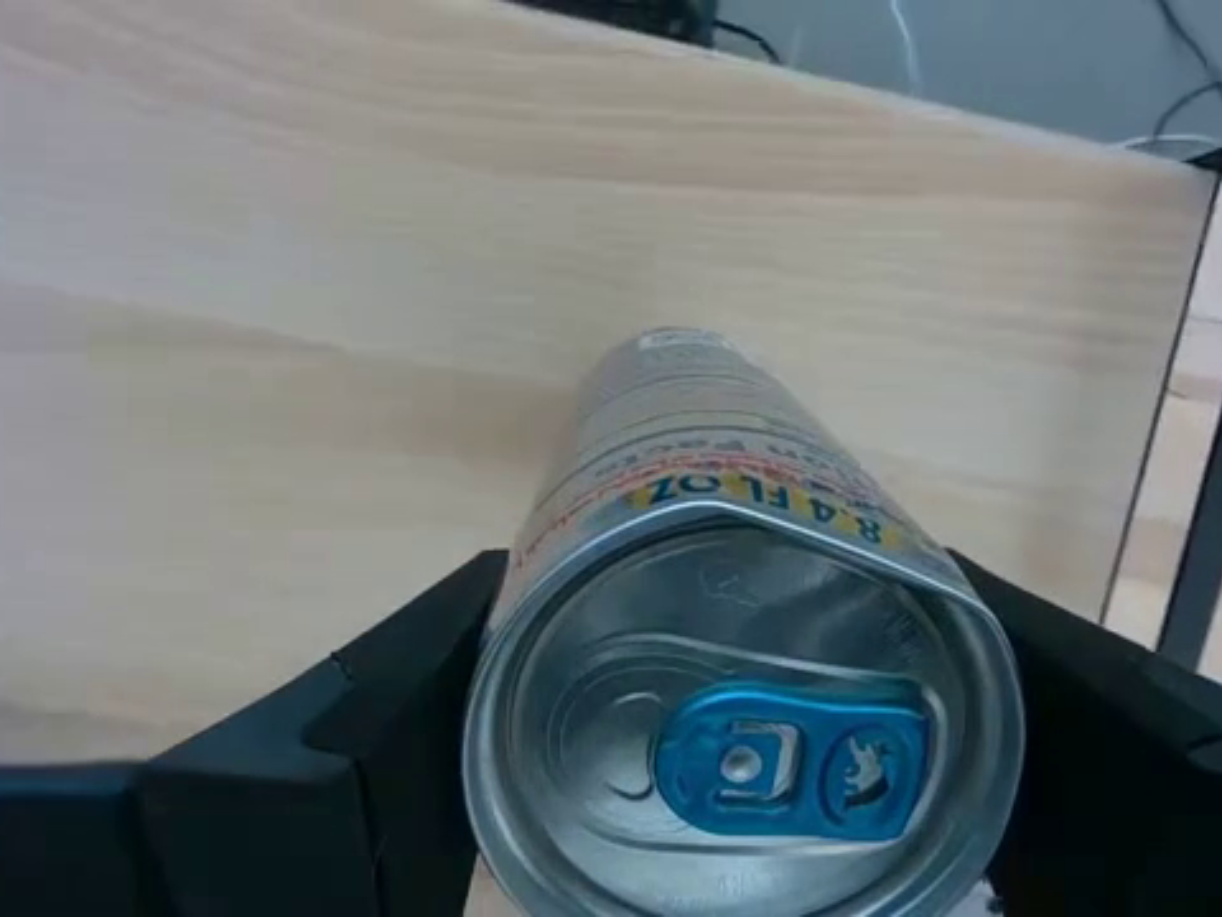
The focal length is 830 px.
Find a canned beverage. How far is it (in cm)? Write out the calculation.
Pixel: (744, 727)
Endpoints: (493, 620), (995, 625)
Size in pixels = sqrt((995 - 493)**2 + (625 - 620)**2) = 502 px
Real size ~ 4.6 cm
Distance from the camera = focal length * real size / size in pixels = 830 * 4.6 / 502 = 7.6 cm
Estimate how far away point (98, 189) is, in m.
0.198
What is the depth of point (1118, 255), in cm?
21.3
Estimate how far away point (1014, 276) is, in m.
0.212
